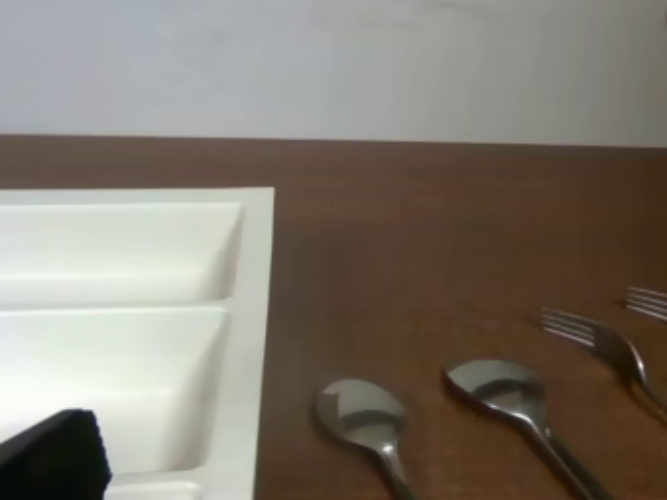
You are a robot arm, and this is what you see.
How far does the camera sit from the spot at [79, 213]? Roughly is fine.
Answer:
roughly 16 inches
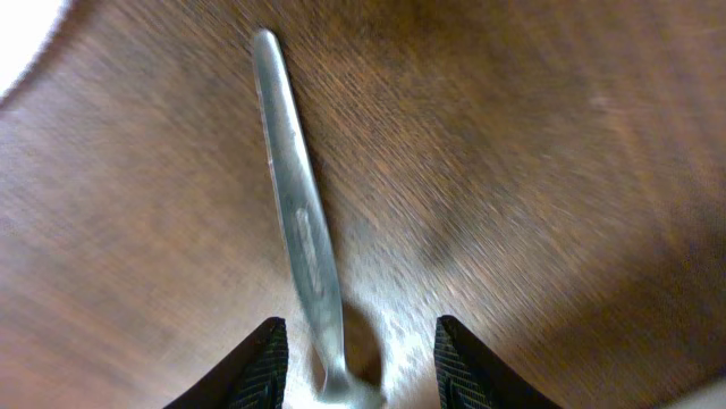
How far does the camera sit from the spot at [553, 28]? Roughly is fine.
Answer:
roughly 3 inches
